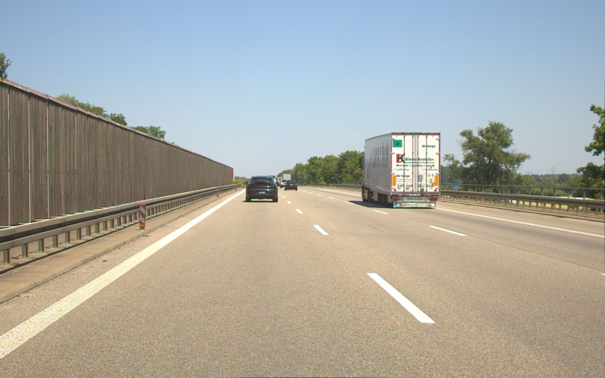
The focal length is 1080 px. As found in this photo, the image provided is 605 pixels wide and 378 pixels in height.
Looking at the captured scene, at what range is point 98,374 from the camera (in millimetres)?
8279

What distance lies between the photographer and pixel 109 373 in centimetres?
837

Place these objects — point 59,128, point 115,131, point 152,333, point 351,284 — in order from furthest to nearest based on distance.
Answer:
point 115,131 → point 59,128 → point 351,284 → point 152,333

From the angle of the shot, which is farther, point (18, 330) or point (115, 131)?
point (115, 131)

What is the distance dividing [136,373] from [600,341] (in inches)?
177

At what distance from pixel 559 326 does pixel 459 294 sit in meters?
3.08

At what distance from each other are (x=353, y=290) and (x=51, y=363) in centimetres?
647

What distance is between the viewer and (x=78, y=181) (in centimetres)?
2879

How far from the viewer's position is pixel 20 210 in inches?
872

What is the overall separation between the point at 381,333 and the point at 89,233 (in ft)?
46.0

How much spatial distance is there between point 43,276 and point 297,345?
666cm

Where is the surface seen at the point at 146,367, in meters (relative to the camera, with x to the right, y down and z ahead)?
(-1.23, 1.45, 8.62)

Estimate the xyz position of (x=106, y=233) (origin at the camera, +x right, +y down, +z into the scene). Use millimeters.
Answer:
(-4691, 1157, 26062)

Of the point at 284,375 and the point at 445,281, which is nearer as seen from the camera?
the point at 284,375

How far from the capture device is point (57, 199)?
26.0 metres

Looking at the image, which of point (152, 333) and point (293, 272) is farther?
point (293, 272)

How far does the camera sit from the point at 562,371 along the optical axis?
28.2ft

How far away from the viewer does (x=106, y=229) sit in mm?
26168

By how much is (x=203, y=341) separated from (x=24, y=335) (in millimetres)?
1757

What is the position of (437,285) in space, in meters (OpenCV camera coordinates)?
(1.95, 1.42, 15.36)

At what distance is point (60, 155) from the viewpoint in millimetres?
26214

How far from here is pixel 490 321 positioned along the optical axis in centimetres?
1160

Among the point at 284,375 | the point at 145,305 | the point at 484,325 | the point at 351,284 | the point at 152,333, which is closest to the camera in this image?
the point at 284,375
